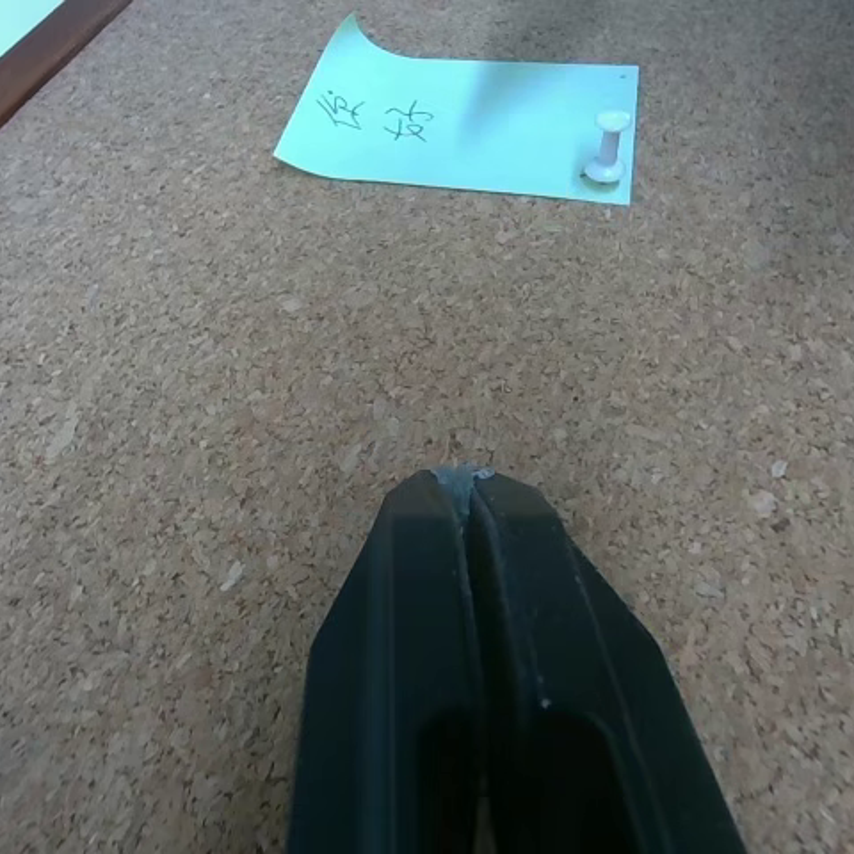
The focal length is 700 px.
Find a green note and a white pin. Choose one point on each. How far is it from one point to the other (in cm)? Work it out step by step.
Green note: at (381, 116), depth: about 16.4 cm
White pin: at (605, 169), depth: about 14.3 cm
Gap in the image plane: about 5.1 cm
Depth gap = 16.4 - 14.3 = 2.1 cm
Straight-line distance = sqrt(gap in the image plane^2 + depth gap^2) = sqrt(5.1^2 + 2.1^2) = 5.5 cm
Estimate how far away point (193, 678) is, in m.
0.094
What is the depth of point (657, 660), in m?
0.066
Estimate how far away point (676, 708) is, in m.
0.062
